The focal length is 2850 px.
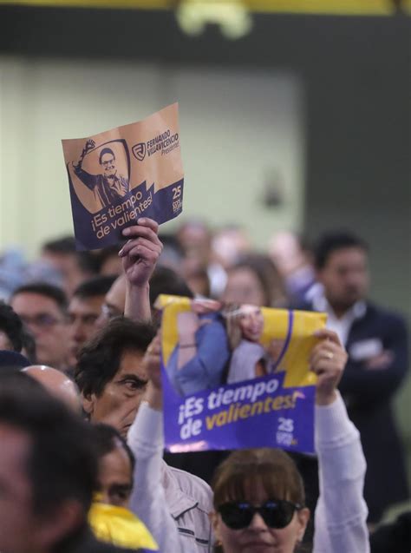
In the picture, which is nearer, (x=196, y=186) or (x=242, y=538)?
(x=242, y=538)

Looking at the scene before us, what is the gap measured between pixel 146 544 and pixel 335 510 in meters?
1.16

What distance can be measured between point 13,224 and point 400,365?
62.4 ft

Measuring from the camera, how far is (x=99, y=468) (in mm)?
4548

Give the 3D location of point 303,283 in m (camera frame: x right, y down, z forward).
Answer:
(0.76, 0.05, 21.95)

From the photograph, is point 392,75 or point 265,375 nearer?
point 265,375

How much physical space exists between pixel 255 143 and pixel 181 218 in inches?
61.9

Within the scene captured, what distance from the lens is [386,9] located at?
30.6m

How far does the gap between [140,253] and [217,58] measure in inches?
1011

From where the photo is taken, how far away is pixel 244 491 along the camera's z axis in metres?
6.99

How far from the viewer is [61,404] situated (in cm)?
455

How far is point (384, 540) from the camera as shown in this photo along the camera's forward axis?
843 cm

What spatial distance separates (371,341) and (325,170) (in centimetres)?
1916

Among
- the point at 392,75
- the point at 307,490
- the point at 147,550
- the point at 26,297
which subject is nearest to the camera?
the point at 147,550

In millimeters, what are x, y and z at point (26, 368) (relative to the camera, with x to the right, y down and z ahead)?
(-403, 207, 6431)

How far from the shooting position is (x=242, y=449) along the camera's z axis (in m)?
7.40

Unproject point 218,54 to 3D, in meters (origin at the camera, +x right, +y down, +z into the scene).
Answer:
(0.16, -2.57, 33.05)

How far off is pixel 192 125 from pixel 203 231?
671cm

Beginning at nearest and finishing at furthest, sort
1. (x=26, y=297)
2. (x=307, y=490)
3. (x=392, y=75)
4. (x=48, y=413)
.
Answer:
(x=48, y=413) → (x=307, y=490) → (x=26, y=297) → (x=392, y=75)

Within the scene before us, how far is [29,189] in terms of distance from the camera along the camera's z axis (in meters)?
33.3

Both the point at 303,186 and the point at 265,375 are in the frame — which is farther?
the point at 303,186

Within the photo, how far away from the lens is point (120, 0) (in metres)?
31.0

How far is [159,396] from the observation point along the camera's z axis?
6593 mm
